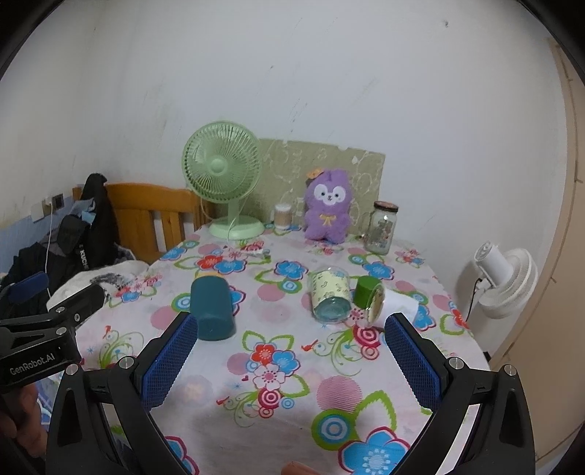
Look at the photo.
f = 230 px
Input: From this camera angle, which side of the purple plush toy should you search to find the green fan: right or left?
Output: left
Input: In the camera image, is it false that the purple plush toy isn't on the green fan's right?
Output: yes
